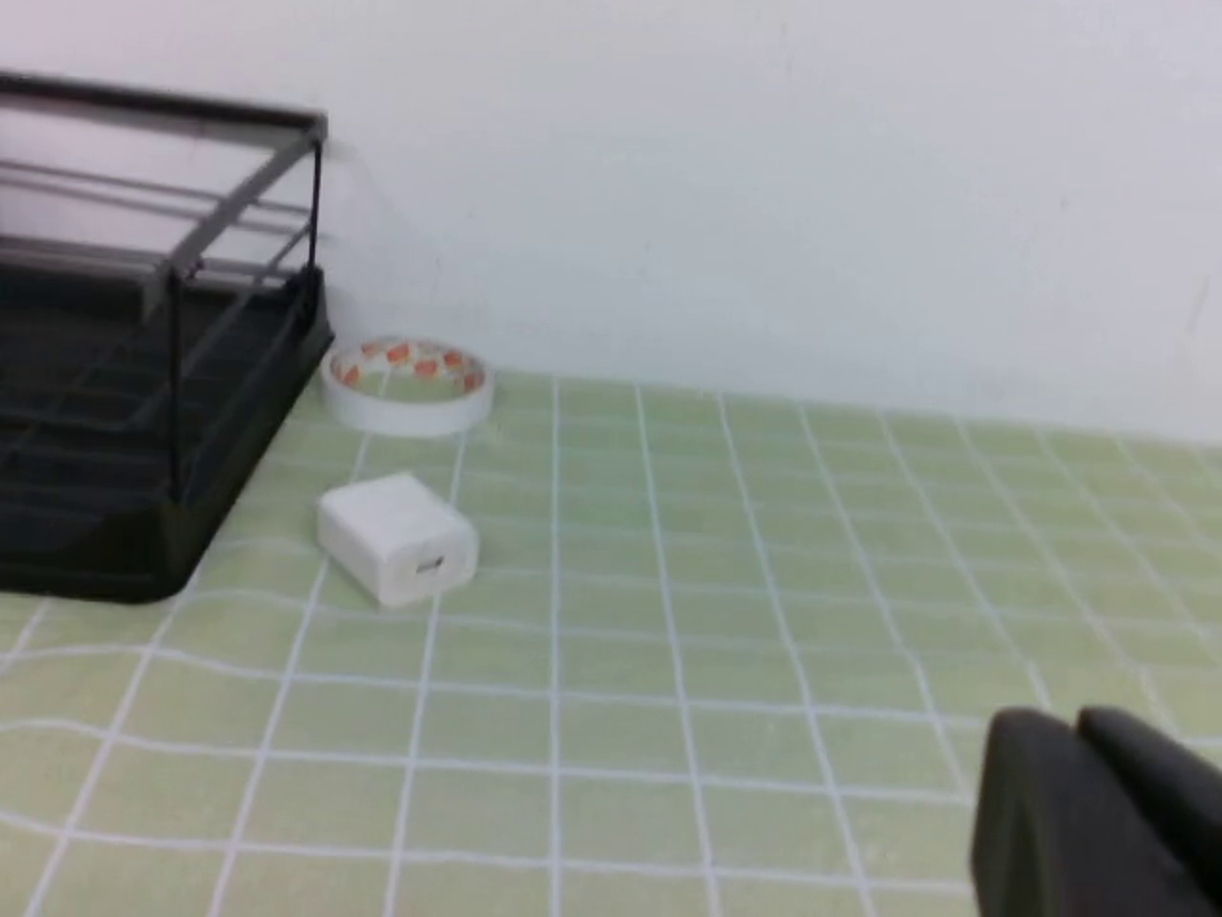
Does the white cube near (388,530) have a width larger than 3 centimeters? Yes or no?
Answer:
yes
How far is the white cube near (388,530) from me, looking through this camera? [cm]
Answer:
It's roughly 44.9 centimeters from the lens.
